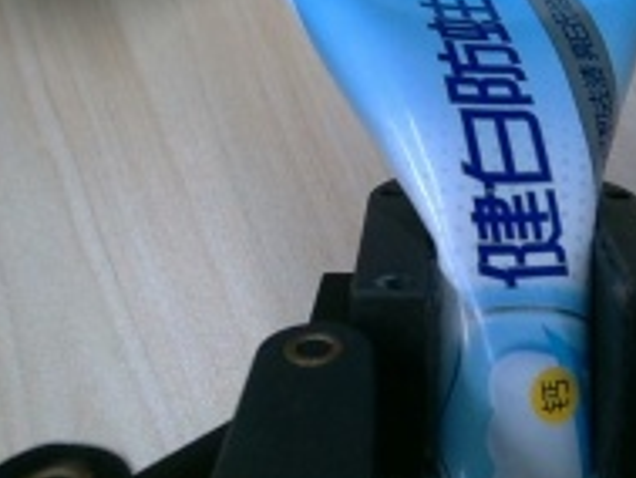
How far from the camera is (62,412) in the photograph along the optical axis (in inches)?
6.55

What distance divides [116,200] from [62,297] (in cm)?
2.4

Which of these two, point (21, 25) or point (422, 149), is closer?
point (422, 149)

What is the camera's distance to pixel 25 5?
0.663 feet

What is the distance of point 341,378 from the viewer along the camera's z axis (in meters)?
0.07

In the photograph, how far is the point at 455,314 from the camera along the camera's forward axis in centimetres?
7.8

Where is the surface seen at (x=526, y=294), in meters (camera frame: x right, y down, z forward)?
(0.022, 0.006, 0.077)

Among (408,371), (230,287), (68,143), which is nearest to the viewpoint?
(408,371)

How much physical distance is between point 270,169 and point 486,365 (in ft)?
0.34

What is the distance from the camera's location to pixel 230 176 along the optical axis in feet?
0.57

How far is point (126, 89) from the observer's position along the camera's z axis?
0.19 m

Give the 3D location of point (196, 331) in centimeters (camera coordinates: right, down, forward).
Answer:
(-2.5, 1.9, 16.4)

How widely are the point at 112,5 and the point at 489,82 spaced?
141 millimetres

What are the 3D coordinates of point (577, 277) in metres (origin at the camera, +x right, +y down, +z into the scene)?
(0.028, 0.004, 0.078)

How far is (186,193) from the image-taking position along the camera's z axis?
0.574 feet

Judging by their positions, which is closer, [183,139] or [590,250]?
[590,250]

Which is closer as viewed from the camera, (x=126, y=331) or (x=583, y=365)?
(x=583, y=365)

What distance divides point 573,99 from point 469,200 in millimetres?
18

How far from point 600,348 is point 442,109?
0.03m

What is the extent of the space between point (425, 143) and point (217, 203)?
0.10 meters

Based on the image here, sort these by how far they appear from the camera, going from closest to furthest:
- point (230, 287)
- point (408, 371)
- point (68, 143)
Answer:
1. point (408, 371)
2. point (230, 287)
3. point (68, 143)

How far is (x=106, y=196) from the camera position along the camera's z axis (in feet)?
0.59

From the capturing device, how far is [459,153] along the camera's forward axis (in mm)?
80
